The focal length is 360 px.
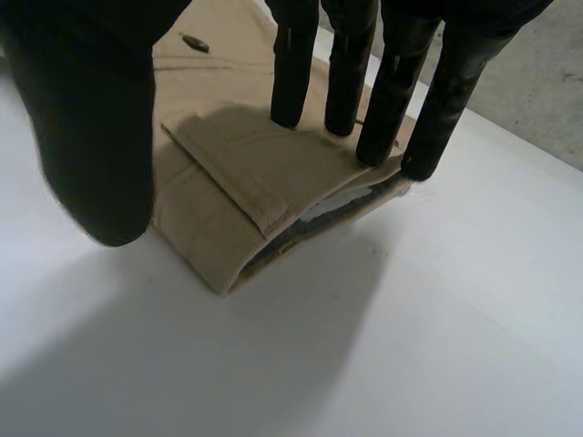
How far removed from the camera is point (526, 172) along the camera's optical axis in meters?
0.496

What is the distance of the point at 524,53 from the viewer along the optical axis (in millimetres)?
549

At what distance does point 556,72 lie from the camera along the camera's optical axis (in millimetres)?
541

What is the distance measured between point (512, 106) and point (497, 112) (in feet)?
0.073

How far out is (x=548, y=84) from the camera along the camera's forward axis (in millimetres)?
551

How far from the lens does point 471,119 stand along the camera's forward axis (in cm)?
57.0

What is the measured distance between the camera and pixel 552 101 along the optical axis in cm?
55.8

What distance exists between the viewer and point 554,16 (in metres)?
0.517

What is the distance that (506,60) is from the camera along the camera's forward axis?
1.845 ft

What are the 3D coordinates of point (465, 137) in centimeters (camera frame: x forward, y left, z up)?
(51.7, -25.6, 11.4)

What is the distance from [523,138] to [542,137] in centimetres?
2.7

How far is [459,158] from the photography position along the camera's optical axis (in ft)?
1.512

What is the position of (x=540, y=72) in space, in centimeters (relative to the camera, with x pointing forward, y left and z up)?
(54.9, -39.0, 22.2)

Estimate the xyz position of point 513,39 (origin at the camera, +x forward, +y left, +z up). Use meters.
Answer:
(0.548, -0.347, 0.272)
